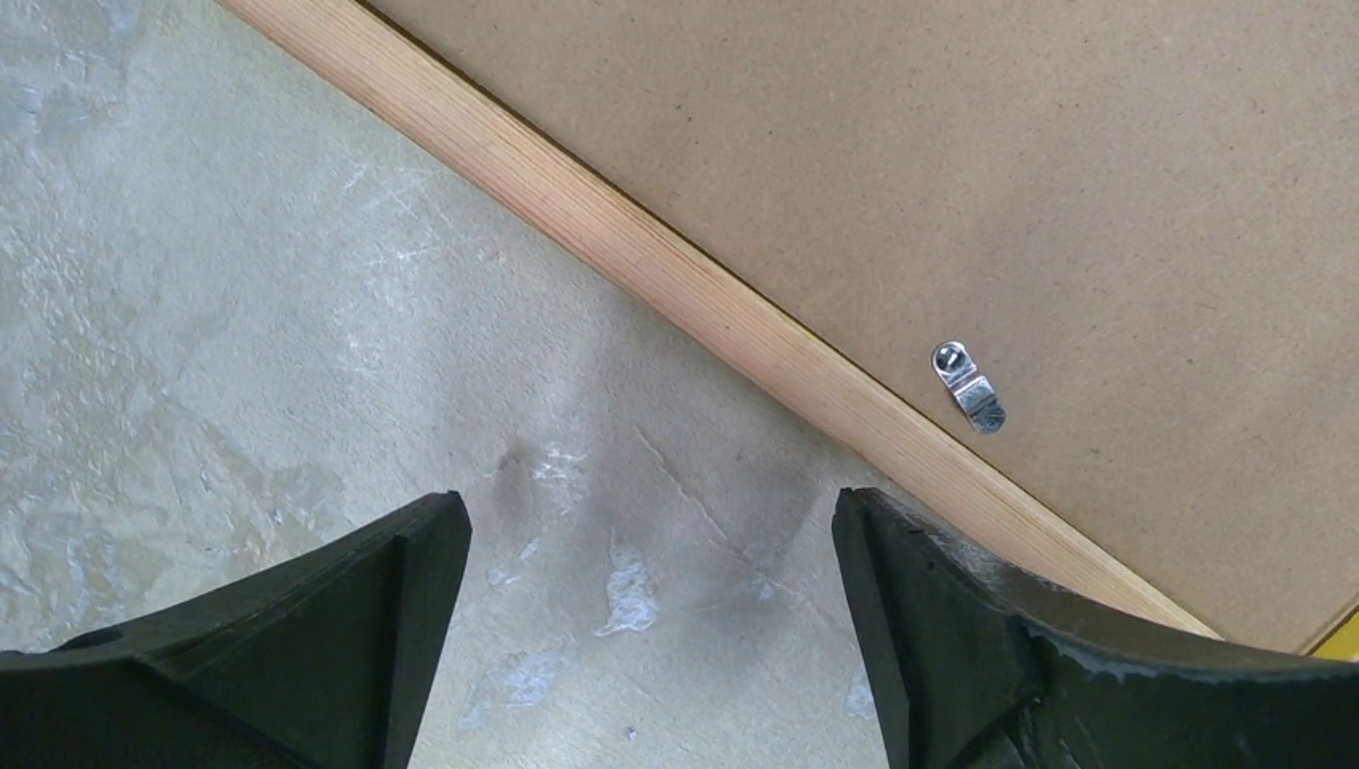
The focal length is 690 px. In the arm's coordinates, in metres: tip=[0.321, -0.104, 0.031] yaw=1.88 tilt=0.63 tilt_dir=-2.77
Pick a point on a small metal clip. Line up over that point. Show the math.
Small metal clip: at (970, 385)
Going straight down, the gripper lands at: (660, 480)
Offset right in the picture ~ 0.068 m
Offset up in the picture ~ 0.026 m
Picture right, in the arm's axes = (cos(yaw), sin(yaw)) = (cos(1.88), sin(1.88)) = (-0.304, 0.953)
Picture up, in the arm's axes = (-sin(yaw), cos(yaw)) = (-0.953, -0.304)
Move = offset right * picture right + offset up * picture up = 0.068 * (-0.304, 0.953) + 0.026 * (-0.953, -0.304) = (-0.045, 0.057) m
Target = tip + move = (0.321, -0.104) + (-0.045, 0.057) = (0.276, -0.047) m
Length of the move = sqrt((-0.045)**2 + 0.057**2) = 0.073 m
Lined up already (within 0.02 m)? 0.073 >= 0.02, so no
